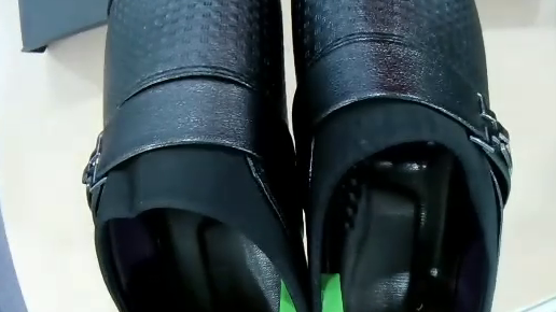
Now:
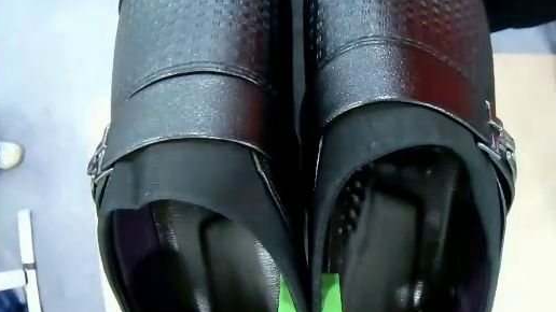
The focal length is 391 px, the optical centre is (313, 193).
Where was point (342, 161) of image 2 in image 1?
moved
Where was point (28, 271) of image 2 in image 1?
out of view
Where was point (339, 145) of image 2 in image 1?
moved
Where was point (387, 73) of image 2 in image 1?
moved
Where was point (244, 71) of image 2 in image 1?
moved
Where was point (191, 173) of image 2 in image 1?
moved
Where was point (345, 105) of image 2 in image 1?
moved
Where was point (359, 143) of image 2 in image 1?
moved
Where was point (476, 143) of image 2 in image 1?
moved
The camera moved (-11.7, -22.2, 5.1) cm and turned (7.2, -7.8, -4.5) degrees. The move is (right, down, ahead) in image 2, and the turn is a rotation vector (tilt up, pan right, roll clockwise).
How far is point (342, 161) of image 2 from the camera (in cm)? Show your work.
Same point in image 1: it moved, so can't triangulate
Depth by eye ≈ 11.2 cm
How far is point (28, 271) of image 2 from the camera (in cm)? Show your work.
Same point in image 1: out of view, so can't triangulate
Depth by eye ≈ 121.4 cm
